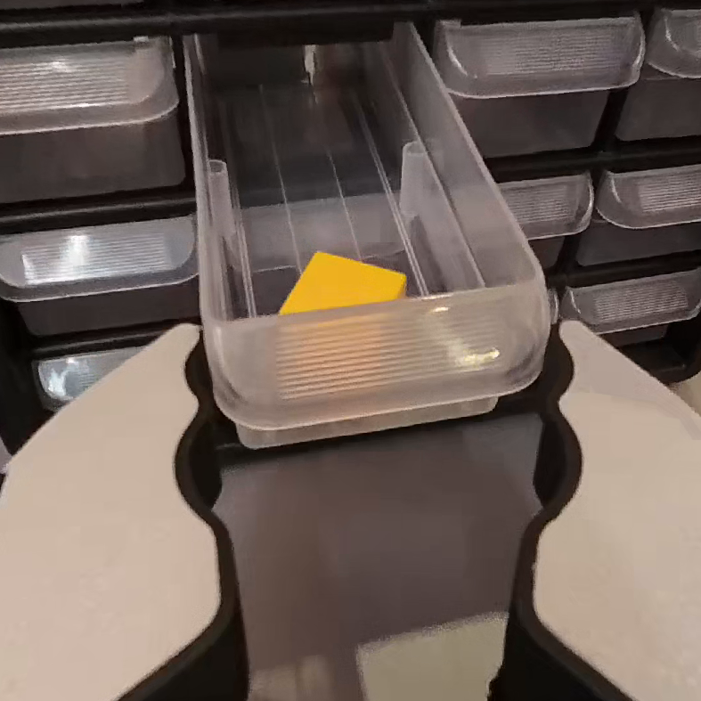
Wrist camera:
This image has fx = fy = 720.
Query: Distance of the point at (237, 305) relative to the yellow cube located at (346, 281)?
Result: 3.8 cm
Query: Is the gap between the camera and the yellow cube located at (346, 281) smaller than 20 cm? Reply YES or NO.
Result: YES
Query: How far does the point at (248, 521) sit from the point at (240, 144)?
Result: 13.1 cm
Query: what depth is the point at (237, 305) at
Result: 17.1 cm
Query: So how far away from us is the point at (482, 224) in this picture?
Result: 13.6 cm
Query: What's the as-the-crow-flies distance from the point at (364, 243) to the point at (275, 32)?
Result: 5.2 cm
